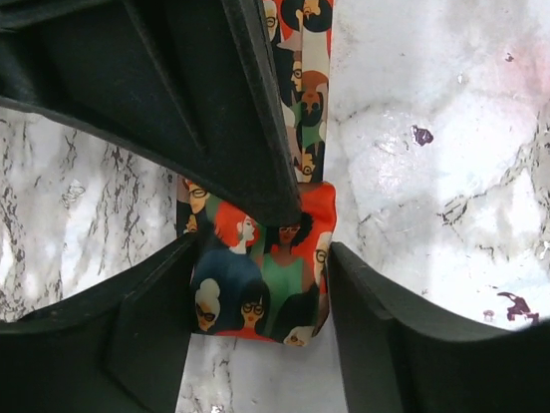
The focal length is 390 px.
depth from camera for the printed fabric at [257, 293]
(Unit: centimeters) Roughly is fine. 12 cm or so.
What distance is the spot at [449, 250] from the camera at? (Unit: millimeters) 156 mm or so.
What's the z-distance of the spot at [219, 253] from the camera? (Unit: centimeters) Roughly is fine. Estimated at 13 cm.
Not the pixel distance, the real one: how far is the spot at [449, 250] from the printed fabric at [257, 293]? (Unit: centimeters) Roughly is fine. I get 8 cm.
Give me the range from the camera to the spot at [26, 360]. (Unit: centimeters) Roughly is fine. Somewhere near 5 cm.
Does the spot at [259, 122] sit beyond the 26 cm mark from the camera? no
